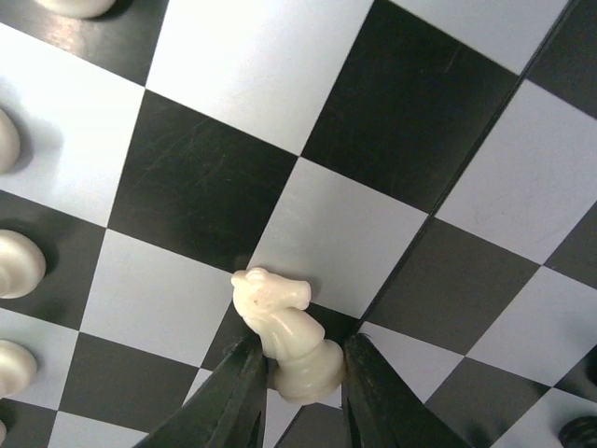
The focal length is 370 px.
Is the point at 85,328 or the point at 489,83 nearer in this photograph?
the point at 489,83

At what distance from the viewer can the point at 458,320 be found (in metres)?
0.094

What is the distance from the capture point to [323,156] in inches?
2.92

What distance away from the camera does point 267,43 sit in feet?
0.213

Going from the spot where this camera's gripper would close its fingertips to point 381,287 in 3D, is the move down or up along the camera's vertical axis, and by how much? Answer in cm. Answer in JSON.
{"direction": "up", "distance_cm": 1.8}

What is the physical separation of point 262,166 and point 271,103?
0.041 ft

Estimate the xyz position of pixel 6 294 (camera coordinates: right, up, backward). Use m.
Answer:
(-0.063, -0.015, -0.077)

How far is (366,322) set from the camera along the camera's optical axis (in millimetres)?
93

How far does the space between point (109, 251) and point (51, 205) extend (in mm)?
15

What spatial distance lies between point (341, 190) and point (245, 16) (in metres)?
0.037

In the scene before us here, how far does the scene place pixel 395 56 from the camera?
0.219 ft

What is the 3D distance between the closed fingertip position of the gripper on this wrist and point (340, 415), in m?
0.029

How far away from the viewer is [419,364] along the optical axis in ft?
0.328

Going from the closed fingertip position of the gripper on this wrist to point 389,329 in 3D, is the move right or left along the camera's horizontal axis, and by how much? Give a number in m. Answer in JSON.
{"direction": "right", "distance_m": 0.022}

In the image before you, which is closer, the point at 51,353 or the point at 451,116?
the point at 451,116

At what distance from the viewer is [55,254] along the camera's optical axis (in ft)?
0.266

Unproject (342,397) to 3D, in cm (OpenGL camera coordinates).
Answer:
(1.1, -4.5, -9.5)

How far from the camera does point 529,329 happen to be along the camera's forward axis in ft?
0.315

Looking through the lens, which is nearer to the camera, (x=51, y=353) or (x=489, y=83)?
(x=489, y=83)

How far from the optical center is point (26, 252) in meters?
0.077

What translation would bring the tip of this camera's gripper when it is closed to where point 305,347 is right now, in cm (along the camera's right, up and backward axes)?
(0.0, 0.6, 1.5)

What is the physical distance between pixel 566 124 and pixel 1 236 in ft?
0.389

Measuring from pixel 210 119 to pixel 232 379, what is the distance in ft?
0.159

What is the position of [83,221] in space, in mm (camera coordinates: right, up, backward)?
(-46, 0, -78)

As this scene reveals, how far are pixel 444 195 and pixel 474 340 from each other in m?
0.044
